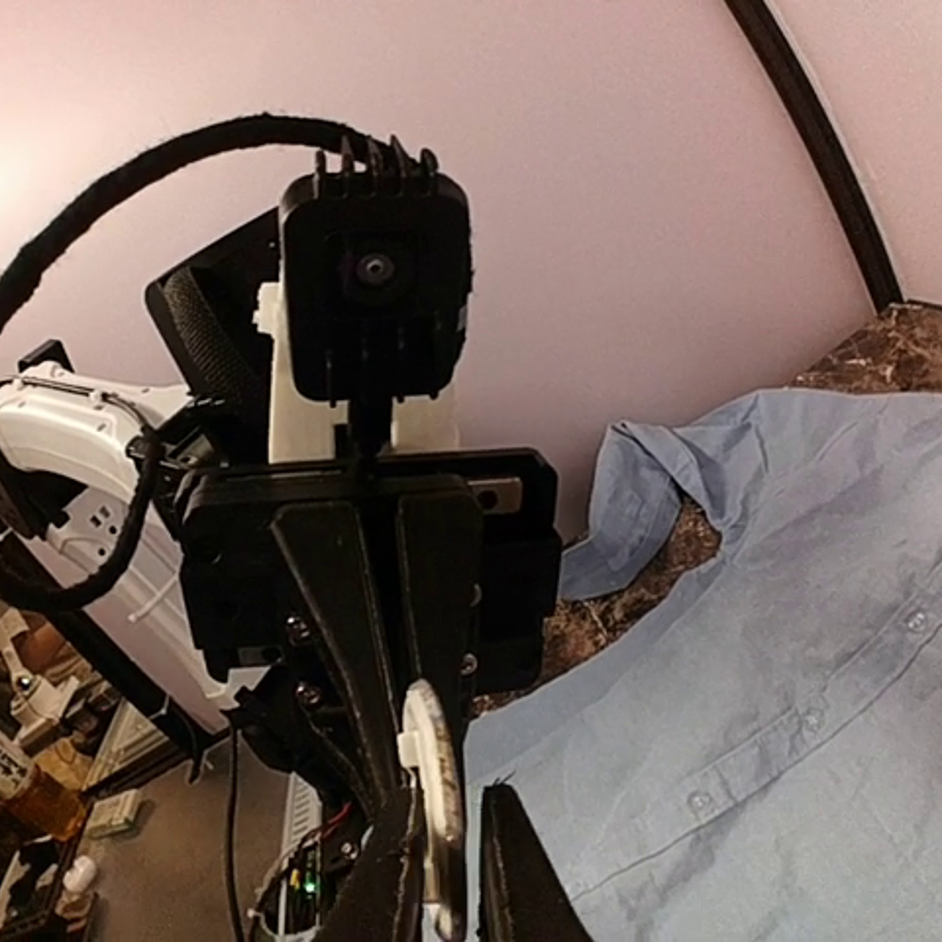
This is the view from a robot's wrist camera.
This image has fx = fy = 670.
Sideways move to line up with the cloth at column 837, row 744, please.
Around 220 mm right.
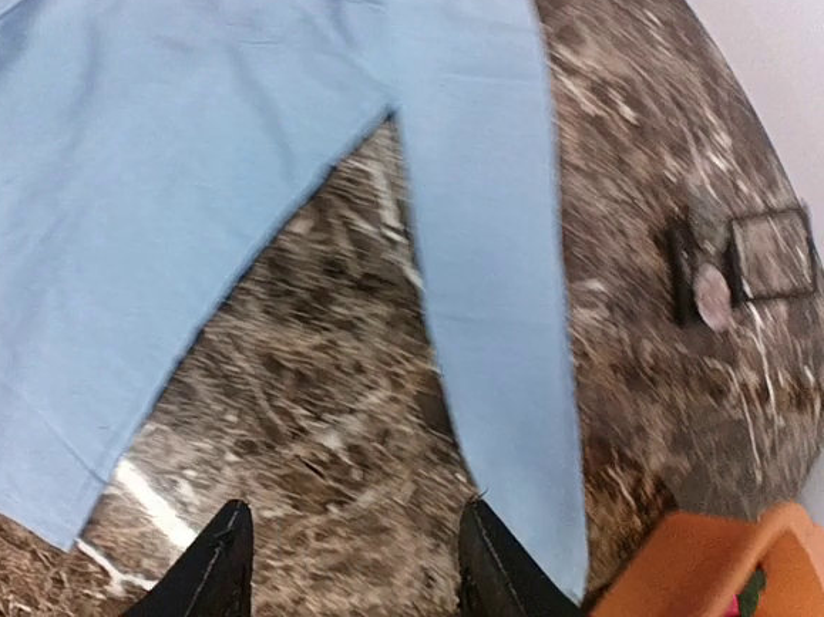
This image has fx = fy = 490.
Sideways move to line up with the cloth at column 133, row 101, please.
Around 116 mm left.
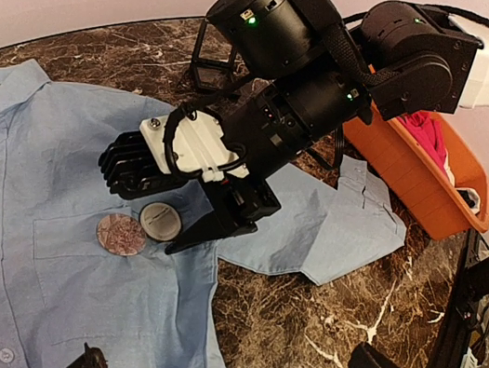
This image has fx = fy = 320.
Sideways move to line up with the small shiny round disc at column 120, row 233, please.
Around 87 mm left.
